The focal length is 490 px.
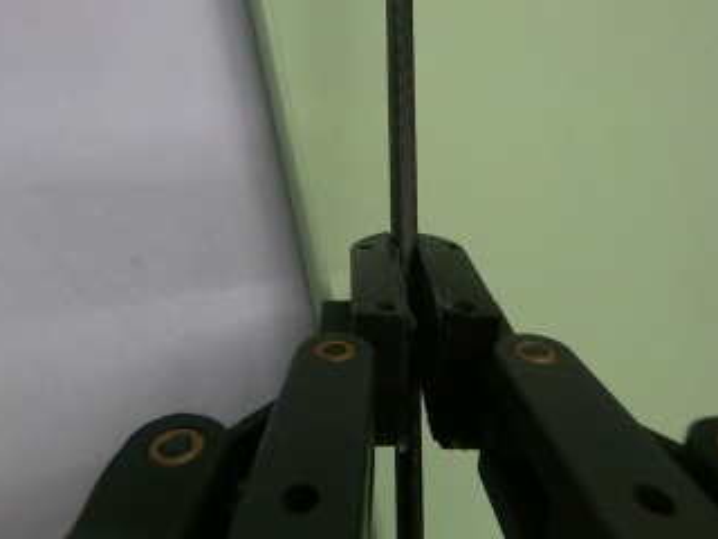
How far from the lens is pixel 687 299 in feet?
0.722

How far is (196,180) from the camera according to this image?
0.125 m

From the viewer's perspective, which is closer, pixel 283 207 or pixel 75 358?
pixel 75 358

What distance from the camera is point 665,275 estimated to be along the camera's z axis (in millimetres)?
214

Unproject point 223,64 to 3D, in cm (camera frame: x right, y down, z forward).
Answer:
(-3.7, -5.6, 13.2)

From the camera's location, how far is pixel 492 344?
0.264ft

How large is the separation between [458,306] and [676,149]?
21.1 cm

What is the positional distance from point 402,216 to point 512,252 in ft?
0.253

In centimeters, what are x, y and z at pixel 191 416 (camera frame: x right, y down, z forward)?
(-2.2, 2.0, 6.4)

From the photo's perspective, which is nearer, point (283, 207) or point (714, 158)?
point (283, 207)

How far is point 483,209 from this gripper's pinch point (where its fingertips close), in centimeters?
6.7

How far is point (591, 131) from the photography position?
201mm

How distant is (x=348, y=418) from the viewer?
6.1 centimetres

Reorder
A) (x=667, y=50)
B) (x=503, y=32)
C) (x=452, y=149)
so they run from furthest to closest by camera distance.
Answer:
(x=667, y=50) → (x=503, y=32) → (x=452, y=149)

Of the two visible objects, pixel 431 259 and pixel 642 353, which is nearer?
pixel 431 259

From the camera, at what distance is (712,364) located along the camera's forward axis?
22.3cm

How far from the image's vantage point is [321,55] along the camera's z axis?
0.142 m

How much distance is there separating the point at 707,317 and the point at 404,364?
212mm

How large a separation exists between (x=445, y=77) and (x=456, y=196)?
4.2 centimetres

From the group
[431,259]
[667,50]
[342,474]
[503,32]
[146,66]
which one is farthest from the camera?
[667,50]

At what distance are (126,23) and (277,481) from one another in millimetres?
121

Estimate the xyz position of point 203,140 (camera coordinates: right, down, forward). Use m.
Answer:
(-0.041, -0.034, 0.127)

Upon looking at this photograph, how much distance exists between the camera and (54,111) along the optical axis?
11.1cm

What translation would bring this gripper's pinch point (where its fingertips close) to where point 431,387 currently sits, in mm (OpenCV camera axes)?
(4, 19, -26)

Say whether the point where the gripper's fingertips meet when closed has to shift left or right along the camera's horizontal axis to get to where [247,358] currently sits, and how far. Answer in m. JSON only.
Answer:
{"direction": "left", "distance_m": 0.037}

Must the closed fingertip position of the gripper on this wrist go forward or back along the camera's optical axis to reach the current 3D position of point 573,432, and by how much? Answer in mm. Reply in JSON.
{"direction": "back", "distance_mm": 53}

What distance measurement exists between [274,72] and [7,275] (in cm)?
7.9
